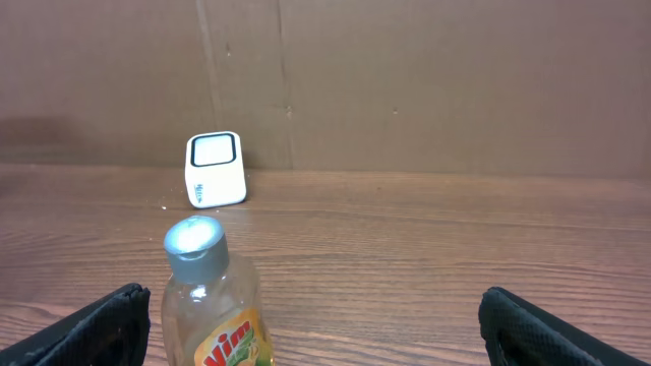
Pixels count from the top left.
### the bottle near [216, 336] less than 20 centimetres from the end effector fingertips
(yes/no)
Yes.

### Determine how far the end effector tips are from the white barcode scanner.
44.9 centimetres.

